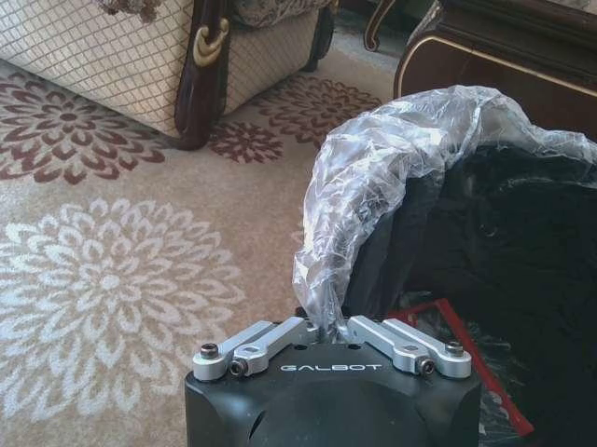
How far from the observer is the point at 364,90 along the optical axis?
1543mm

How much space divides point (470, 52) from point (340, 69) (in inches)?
42.20

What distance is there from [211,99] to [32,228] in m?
0.482

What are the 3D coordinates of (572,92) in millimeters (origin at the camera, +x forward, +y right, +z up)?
(666, 494, 250)

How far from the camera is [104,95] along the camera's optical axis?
2.880 feet

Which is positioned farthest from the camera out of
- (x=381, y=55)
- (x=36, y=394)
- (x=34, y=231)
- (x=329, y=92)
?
(x=381, y=55)

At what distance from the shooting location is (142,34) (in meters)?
0.777

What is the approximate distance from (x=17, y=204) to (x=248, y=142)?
57.2 cm

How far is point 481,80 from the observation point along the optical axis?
2.322 feet

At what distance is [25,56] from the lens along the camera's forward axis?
91.1cm

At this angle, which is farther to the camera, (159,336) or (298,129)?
(298,129)

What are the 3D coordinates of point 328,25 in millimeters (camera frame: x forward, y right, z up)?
(1431, 108, 800)

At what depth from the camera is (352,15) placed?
2.517 meters

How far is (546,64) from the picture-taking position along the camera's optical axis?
2.148 ft

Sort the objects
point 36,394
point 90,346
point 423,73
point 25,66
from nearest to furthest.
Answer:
point 36,394 → point 90,346 → point 423,73 → point 25,66

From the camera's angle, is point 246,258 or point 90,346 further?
point 246,258

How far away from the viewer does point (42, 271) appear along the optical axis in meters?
0.621

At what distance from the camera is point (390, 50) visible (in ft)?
6.799

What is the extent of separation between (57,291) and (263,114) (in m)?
0.821

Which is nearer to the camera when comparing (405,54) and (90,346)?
(90,346)

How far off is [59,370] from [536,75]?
92.8cm

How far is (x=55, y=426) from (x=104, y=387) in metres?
0.067

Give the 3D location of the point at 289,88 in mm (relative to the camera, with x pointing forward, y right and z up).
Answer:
(1396, -44, 539)
